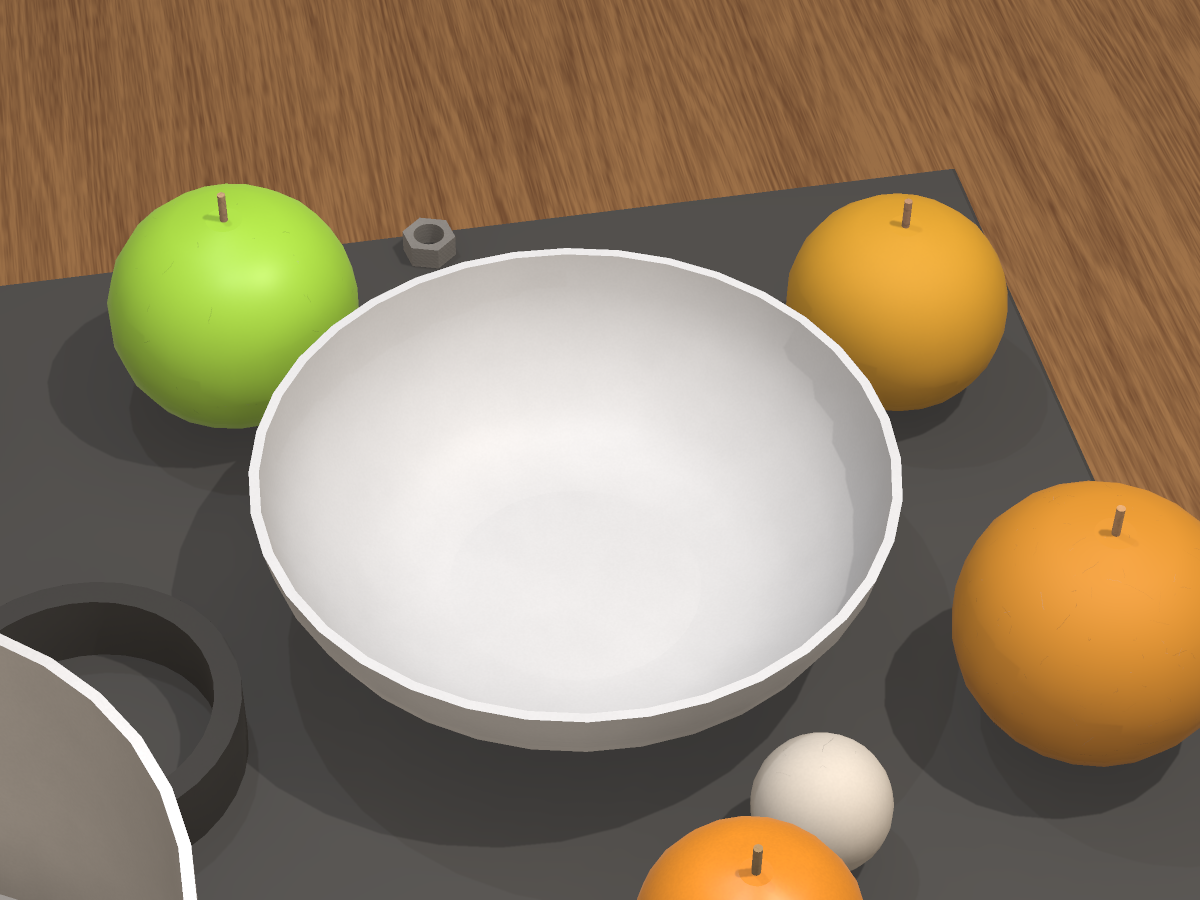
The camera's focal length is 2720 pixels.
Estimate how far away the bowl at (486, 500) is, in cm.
78.8
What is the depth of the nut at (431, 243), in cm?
94.2
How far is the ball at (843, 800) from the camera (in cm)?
73.3
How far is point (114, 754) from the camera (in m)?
0.662
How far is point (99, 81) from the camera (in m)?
2.132
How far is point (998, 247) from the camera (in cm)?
200.8
